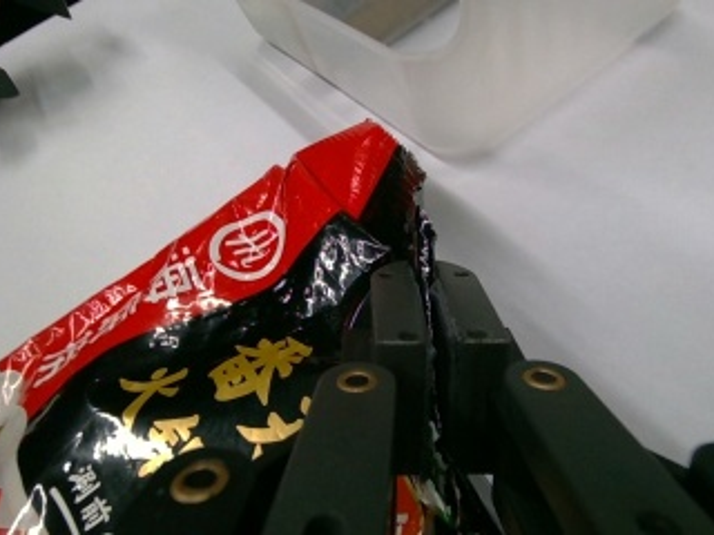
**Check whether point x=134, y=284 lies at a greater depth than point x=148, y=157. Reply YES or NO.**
NO

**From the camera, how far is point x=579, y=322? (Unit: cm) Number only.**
13.4

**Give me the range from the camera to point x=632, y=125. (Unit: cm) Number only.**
16.9

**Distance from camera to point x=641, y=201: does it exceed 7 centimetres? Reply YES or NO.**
YES

